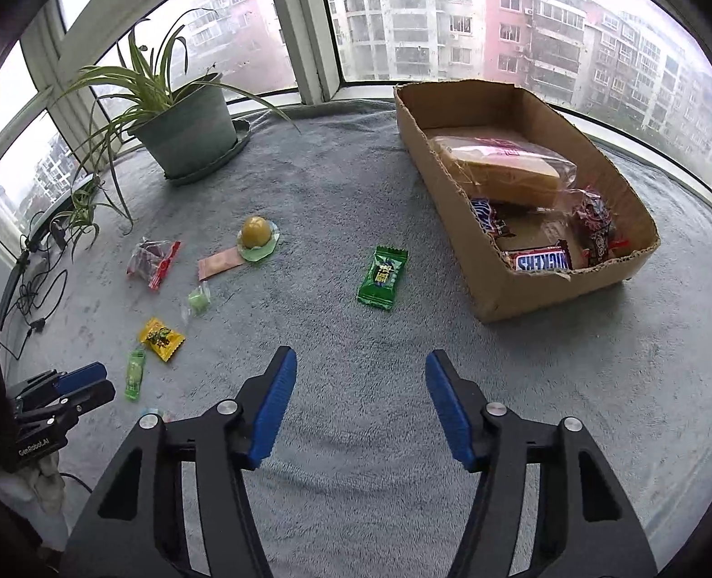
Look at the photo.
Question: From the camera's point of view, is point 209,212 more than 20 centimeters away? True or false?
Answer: True.

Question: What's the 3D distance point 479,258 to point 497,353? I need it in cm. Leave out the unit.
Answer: 6.4

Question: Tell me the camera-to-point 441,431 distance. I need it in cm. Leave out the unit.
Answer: 14.3

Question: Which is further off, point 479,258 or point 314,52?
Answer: point 314,52

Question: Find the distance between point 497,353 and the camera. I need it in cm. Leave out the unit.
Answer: 16.0

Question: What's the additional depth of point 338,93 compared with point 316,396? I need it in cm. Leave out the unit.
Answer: 18.7

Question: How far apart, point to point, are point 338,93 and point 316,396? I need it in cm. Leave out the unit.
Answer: 41.2

